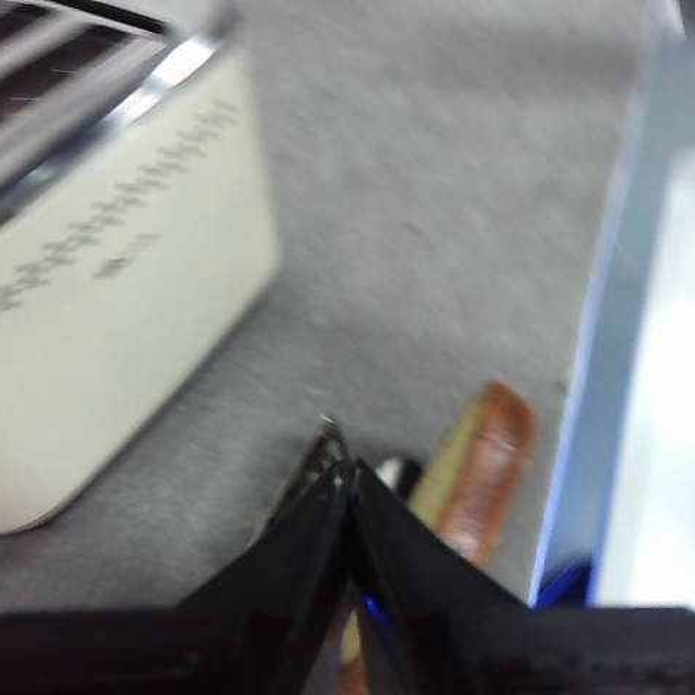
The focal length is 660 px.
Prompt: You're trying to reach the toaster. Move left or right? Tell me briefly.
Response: Left, as far as I can tell.

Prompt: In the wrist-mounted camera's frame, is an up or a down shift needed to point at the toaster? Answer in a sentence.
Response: It's up.

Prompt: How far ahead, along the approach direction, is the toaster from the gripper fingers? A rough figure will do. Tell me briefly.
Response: Roughly 159 millimeters ahead of the tips.

